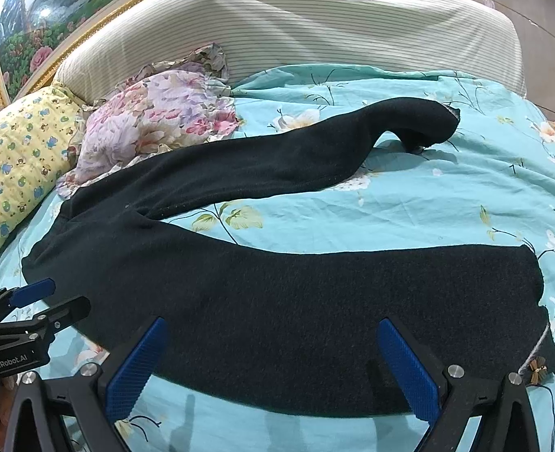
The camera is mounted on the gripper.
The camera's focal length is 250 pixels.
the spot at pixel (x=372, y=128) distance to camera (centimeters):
25.4
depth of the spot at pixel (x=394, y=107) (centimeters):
23.9
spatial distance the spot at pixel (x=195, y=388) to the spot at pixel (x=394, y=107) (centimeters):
32.3
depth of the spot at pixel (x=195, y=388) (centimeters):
13.5
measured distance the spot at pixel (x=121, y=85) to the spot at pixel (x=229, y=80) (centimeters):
28.0
